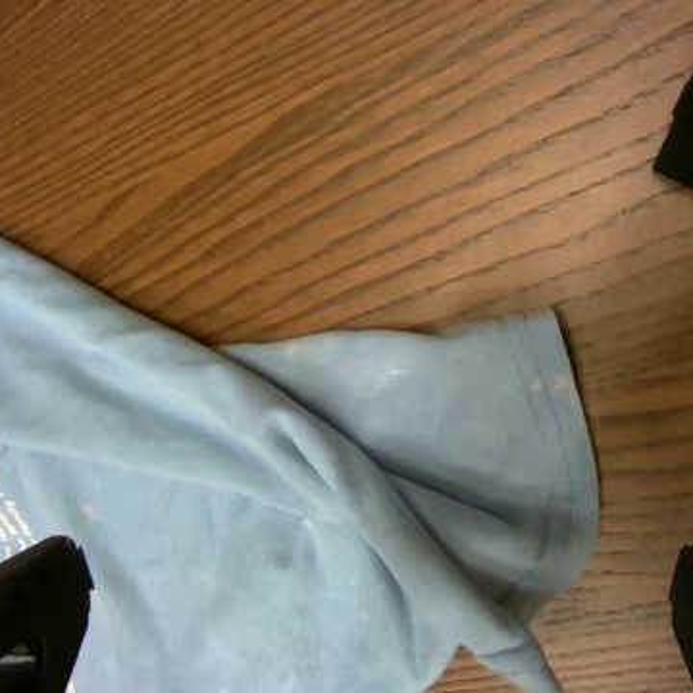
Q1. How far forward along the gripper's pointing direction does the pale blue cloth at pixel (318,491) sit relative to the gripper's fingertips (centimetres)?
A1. About 12.1 centimetres, forward only.

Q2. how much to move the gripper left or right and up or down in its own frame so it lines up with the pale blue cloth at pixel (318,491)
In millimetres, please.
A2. Move 24 millimetres left and 78 millimetres down.

